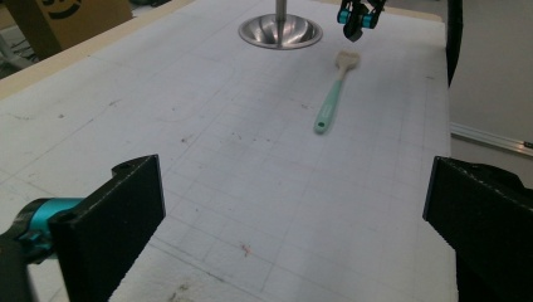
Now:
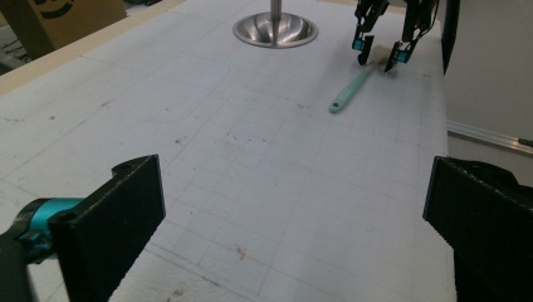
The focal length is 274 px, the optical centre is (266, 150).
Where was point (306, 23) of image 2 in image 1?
[310, 24]
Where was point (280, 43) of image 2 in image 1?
[285, 44]
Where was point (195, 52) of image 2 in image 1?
[201, 52]
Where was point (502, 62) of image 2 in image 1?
[507, 64]
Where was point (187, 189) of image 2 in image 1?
[193, 187]
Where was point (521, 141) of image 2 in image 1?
[526, 145]
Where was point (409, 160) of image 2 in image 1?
[412, 161]
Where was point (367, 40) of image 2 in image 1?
moved
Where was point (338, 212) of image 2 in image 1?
[341, 211]
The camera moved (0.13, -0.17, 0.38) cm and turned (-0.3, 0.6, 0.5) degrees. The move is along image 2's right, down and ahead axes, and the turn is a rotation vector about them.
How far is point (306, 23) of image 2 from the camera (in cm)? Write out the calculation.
Match in image 1: (310, 24)
Lens distortion: small
Without the rotation = (310, 24) rotated by (0.3, -0.6, -0.5) degrees = (306, 22)
Disparity in y = 22 - 23 = -1 px, too small to triangulate
Depth by eye: about 48.4 cm
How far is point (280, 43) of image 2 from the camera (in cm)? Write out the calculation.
Match in image 1: (285, 44)
Lens distortion: small
Without the rotation = (285, 44) rotated by (0.3, -0.6, -0.5) degrees = (281, 42)
Disparity in x = 281 - 280 = 1 px, too small to triangulate
Depth by eye: about 43.8 cm
